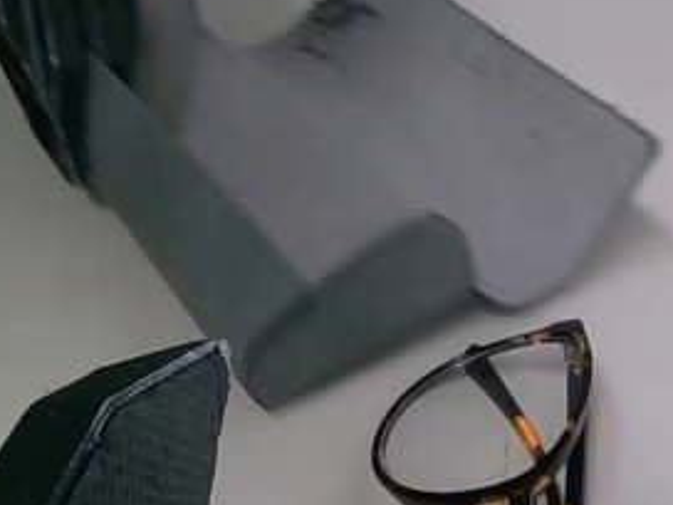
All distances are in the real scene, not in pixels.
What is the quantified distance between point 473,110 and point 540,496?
135 millimetres

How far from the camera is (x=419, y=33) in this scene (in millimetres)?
306

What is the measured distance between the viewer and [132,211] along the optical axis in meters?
0.242

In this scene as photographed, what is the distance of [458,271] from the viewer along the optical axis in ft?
0.741

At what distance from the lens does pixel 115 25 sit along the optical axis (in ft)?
0.841

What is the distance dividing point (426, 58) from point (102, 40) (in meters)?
0.099

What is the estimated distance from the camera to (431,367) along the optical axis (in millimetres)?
222

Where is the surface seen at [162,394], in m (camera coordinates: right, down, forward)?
(-0.015, 0.012, 0.086)

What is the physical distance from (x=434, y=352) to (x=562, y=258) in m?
0.051

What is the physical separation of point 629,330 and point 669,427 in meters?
0.032

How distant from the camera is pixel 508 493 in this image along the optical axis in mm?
190

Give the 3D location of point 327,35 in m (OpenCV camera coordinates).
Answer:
(-0.002, -0.071, 0.329)

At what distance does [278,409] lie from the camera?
0.690ft

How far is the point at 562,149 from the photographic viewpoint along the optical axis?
277mm

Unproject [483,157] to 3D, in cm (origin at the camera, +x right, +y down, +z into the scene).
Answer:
(4.3, -2.7, 28.2)

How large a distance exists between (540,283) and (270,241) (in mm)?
75

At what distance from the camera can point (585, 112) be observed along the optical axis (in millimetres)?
280

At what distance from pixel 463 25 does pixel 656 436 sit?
5.64 inches
